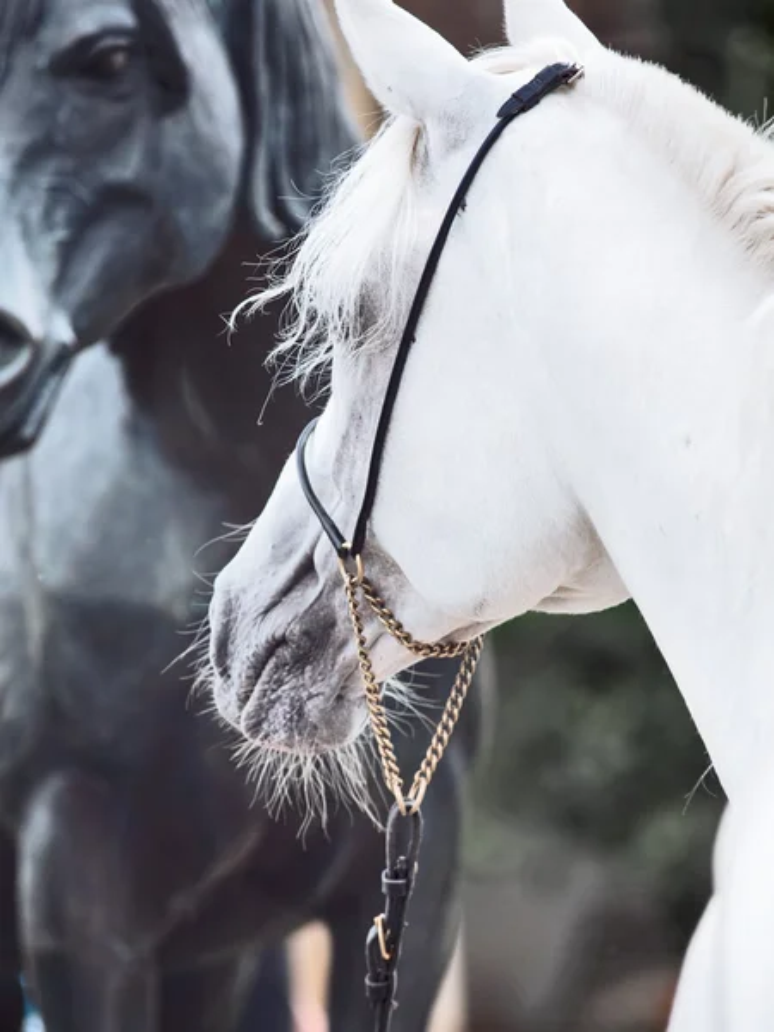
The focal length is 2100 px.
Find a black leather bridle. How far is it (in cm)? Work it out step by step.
Location: (417, 308)
Opposite edges: (327, 535), (554, 64)
Span in the image = √((554 − 327)² + (535 − 64)²) = 523 px
True span ≈ 40.0 cm
Depth = focal length × true span ÷ span in the image = 2100 × 40.0 ÷ 523 = 160.6 cm
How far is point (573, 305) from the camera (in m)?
1.54
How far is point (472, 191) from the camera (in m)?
1.60
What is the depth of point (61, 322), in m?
2.20
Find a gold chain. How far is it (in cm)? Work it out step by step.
Location: (375, 688)
Opposite edges: (360, 563), (420, 805)
Span in the image = √((420 − 360)² + (805 − 563)²) = 249 px
True span ≈ 22.1 cm
Depth = focal length × true span ÷ span in the image = 2100 × 22.1 ÷ 249 = 186.4 cm
